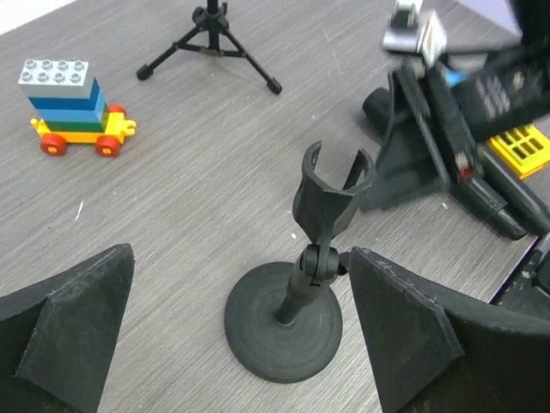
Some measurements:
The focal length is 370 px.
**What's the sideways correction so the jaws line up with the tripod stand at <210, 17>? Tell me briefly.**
For the tripod stand at <210, 17>: 41 millimeters left.

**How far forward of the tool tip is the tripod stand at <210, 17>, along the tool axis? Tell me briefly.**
393 millimeters.

